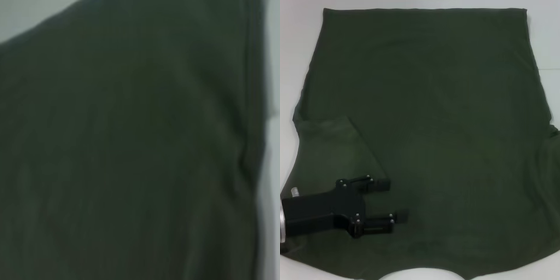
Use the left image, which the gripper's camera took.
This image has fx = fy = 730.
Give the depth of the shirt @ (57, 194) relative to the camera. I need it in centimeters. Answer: roughly 46.3 centimeters
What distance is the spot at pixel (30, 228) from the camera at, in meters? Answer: roughly 0.455 meters
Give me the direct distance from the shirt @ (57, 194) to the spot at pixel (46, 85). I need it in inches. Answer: roughly 5.5 inches
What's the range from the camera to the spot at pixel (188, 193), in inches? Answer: roughly 15.4 inches
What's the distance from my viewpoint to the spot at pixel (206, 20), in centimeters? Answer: roughly 50.1 centimeters
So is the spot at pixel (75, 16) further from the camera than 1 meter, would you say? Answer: no
